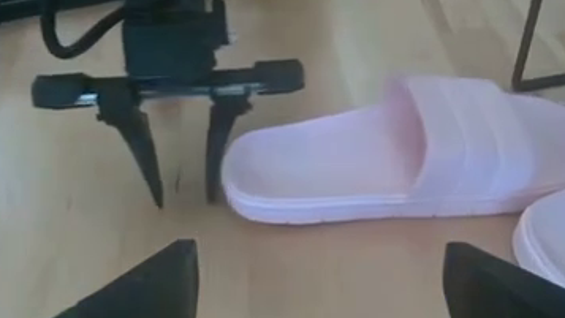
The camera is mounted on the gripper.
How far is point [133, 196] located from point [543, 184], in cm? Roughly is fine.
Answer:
About 29 cm
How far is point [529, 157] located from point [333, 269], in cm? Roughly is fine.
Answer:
About 15 cm
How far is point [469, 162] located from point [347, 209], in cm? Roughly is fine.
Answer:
About 9 cm
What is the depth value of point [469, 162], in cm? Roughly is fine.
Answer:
About 33 cm
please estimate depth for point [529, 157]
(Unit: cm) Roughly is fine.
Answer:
About 34 cm
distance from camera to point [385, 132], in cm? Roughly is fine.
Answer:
About 40 cm
